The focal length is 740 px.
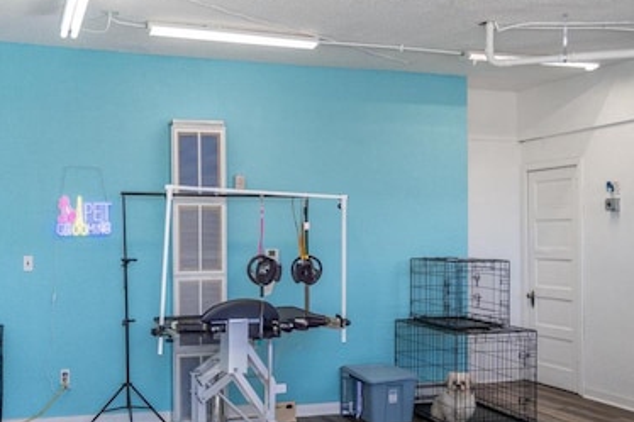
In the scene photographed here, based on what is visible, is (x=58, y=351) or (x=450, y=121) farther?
(x=450, y=121)

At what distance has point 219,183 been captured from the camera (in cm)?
572

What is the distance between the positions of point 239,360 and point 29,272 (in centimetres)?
205

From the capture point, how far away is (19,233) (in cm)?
550

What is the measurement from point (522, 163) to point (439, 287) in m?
1.92

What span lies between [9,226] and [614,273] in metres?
5.05

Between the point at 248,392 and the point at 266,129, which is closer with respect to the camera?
the point at 248,392

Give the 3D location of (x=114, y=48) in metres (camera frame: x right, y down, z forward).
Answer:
(-1.57, -1.26, 5.70)

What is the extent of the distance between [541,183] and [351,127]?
88.8 inches

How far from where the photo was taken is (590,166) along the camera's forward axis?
682cm

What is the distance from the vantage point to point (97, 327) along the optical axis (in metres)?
5.63

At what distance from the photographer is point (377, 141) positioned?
6554mm

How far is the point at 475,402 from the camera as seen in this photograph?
6.04 meters

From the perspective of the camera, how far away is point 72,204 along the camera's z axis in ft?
18.4

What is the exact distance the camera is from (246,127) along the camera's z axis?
6.13 m

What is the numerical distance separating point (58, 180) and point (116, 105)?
0.74m

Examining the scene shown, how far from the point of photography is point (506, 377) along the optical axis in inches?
292

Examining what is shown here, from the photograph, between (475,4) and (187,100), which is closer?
(475,4)

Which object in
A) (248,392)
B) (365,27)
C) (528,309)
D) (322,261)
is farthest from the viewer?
(528,309)

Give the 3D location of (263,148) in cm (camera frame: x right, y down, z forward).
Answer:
(-45, -52, 616)

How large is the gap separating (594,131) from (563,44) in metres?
1.54

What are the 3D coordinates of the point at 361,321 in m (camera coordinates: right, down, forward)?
(0.39, 0.97, 6.42)

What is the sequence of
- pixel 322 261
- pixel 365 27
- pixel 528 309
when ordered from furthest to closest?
1. pixel 528 309
2. pixel 322 261
3. pixel 365 27
